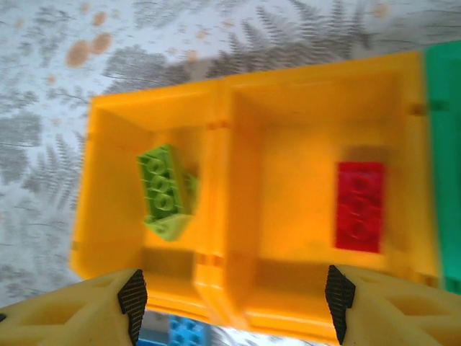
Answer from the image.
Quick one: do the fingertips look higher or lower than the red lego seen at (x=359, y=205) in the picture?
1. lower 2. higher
1
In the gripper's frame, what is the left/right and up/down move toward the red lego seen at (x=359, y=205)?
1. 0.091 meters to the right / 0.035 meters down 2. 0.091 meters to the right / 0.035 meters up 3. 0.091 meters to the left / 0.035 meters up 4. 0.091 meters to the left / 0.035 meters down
1
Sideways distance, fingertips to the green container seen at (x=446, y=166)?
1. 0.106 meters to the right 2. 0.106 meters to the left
1
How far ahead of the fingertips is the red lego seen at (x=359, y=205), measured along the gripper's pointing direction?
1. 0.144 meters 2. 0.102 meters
2
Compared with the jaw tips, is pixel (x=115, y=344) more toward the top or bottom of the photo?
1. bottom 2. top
1
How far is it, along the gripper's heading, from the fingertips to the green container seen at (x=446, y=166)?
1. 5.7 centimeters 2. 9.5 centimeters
1
